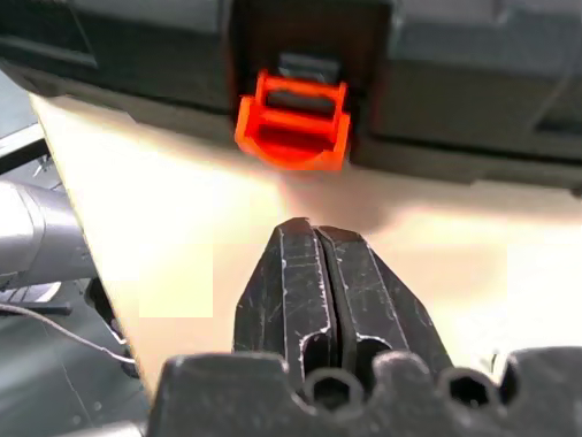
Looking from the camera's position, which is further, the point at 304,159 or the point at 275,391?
the point at 304,159

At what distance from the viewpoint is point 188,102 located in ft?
0.45

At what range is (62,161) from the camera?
0.540 feet

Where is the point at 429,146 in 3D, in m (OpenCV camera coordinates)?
(0.038, -0.020, 0.126)

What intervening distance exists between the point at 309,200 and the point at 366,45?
0.06m

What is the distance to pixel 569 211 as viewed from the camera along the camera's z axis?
0.15m

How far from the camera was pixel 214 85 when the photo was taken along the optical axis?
0.409ft

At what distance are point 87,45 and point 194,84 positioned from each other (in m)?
0.03

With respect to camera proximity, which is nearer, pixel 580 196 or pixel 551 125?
pixel 551 125

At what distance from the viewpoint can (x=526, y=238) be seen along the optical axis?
0.15 metres

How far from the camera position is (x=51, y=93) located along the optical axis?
0.551 feet

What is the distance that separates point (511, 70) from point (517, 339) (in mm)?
81

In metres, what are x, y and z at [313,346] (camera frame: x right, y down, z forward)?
(0.003, 0.018, 0.063)

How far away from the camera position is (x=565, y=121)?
0.11 m

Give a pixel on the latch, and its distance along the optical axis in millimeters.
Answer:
[292, 122], 120 millimeters

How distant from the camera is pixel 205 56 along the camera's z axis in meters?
0.12

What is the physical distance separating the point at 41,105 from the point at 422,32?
14.3 centimetres

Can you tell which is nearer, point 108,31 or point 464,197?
point 108,31
